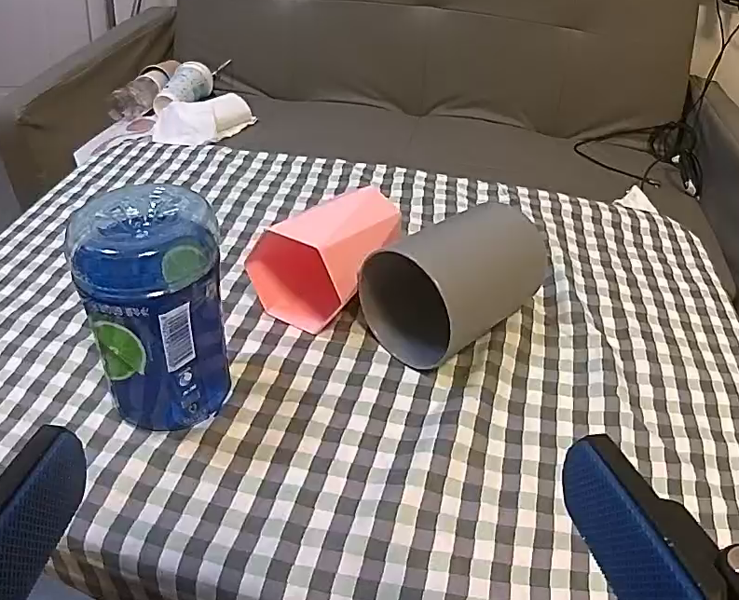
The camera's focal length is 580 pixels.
- Compare the surface at (531, 255) with the surface at (362, 441): which one is closer to the camera? Reply in plain English.
- the surface at (362, 441)
- How far from the checked table @ (421, 462) is the pink hexagonal cup @ (323, 257)? Reply in plain English.
- Approximately 4.7 inches.
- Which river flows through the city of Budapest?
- The Danube
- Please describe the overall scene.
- Several containers rest on a table covered with a checked cloth, and two of them are lying on their sides. A sofa stands behind the table, with assorted cups and papers at one end and tangled black cables at the other. Two blue-padded gripper fingers are visible at the lower edges of the view.
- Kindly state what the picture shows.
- The picture shows a gripper's view of a table with a blue container and two open vessels, in front of a sofa.
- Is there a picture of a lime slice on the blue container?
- Yes, there is.
- What distance is the pink hexagonal cup @ (323, 257) from the camera at? Reply in plain English.
- The camera is 12.1 inches from the pink hexagonal cup @ (323, 257).
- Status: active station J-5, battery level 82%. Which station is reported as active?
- Station J-5
